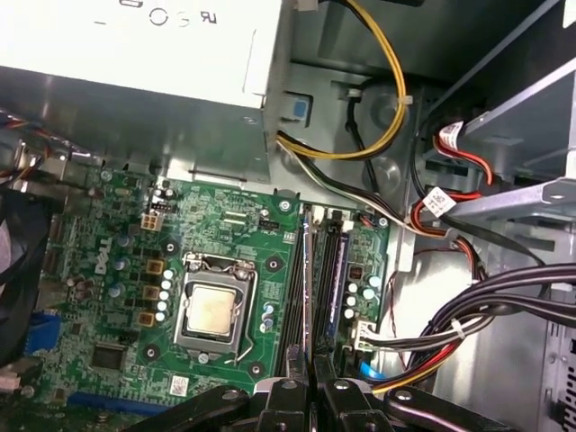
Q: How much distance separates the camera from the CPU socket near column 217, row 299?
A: 9.8 inches.
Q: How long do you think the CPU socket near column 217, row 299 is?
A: 2.8 inches.
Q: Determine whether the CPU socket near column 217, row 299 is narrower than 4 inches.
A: Yes.
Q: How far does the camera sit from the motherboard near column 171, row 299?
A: 9.9 inches.
